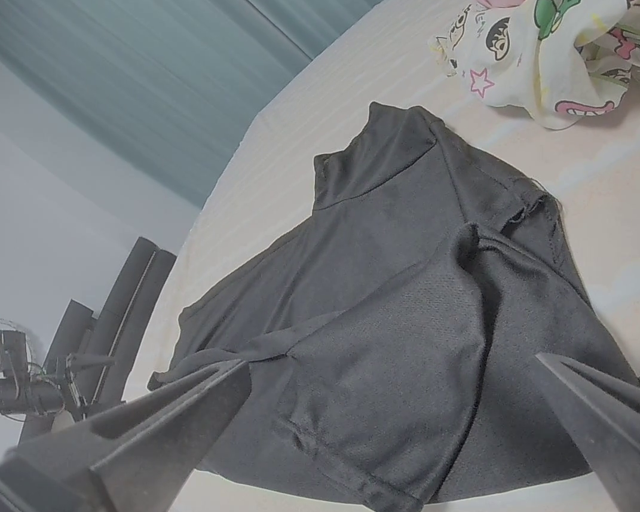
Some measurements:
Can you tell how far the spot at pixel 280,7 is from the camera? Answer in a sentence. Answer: The camera is separated from the spot at pixel 280,7 by 1239 mm.
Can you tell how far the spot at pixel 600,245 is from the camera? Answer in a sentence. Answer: The camera is separated from the spot at pixel 600,245 by 119 mm.
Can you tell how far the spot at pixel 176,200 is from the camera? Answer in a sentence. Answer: The camera is separated from the spot at pixel 176,200 by 2584 mm.
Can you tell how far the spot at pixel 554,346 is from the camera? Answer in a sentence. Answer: The camera is separated from the spot at pixel 554,346 by 115 mm.
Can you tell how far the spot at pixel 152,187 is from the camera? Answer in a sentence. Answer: The camera is separated from the spot at pixel 152,187 by 2434 mm.
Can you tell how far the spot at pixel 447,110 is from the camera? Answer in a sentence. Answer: The camera is separated from the spot at pixel 447,110 by 273 mm.
